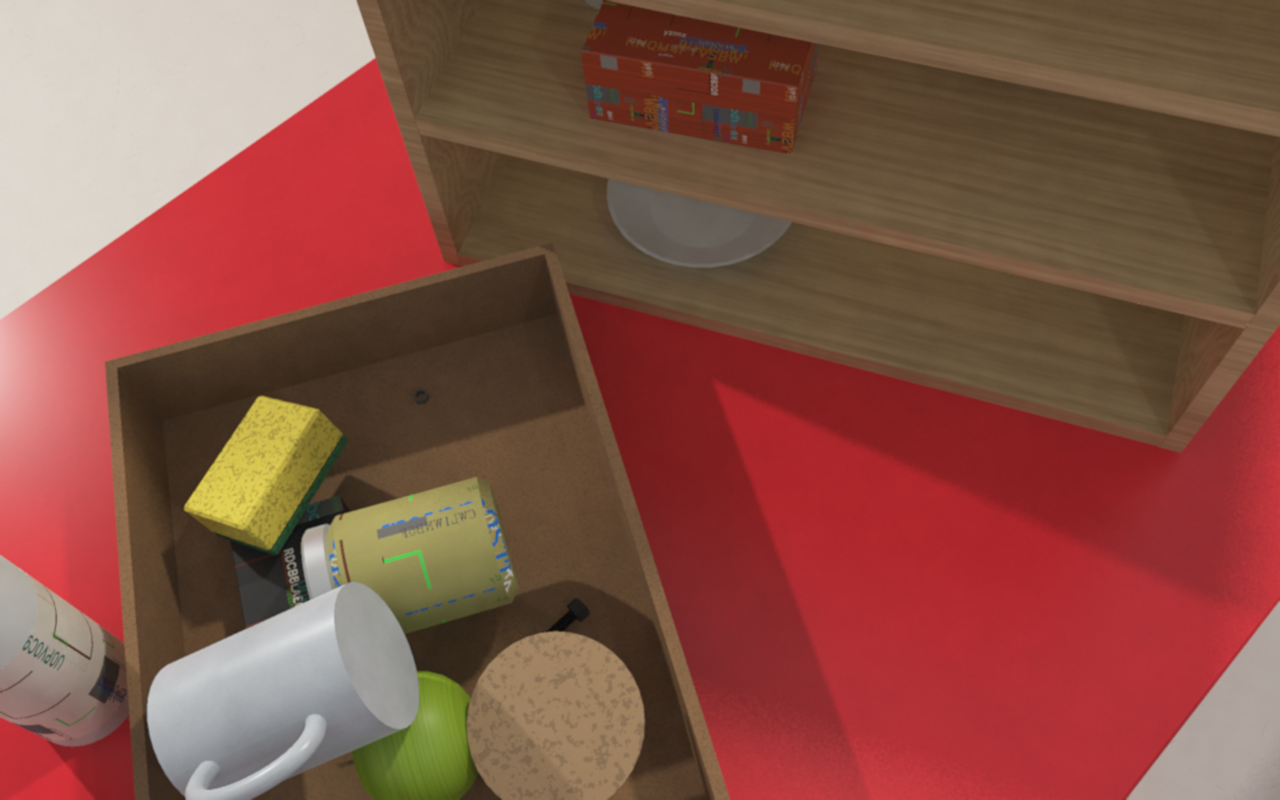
Prompt: Work out how far the jar at (419, 554) is from the bolt at (570, 616). In inches, please.
Response: distance from the jar at (419, 554) to the bolt at (570, 616) is roughly 4.6 inches

Prompt: Work out how far the mug at (283, 696) is from the sponge at (267, 474). In inches, please.
Response: distance from the mug at (283, 696) to the sponge at (267, 474) is roughly 6.8 inches

Prompt: Work out how far point (589, 601) is from point (424, 18). In inches, please.
Response: distance from point (589, 601) to point (424, 18) is roughly 14.7 inches

Prompt: Work out how far point (457, 449) is from point (1098, 427). In inches, please.
Response: distance from point (457, 449) to point (1098, 427) is roughly 16.8 inches

